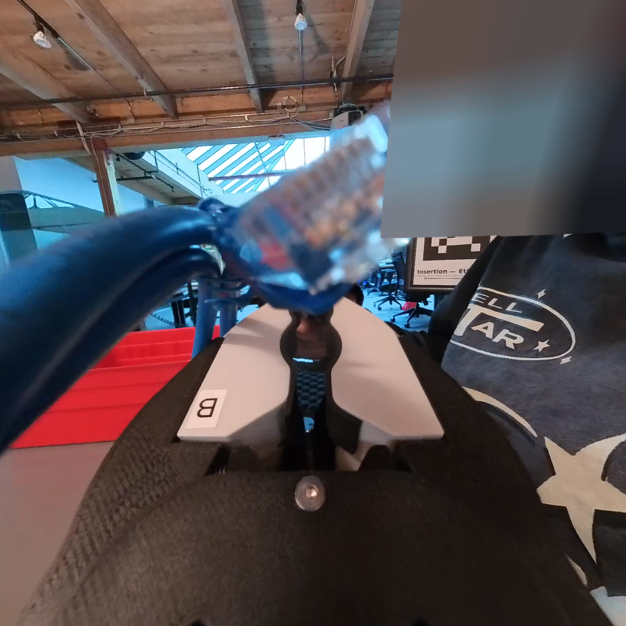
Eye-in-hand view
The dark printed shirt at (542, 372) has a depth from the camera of 6.7 inches.
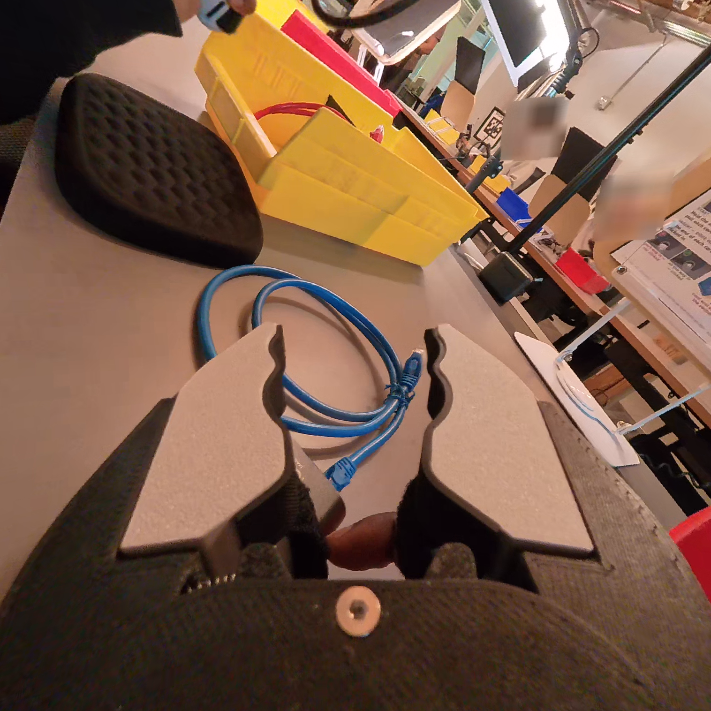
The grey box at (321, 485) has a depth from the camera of 6.0 inches.
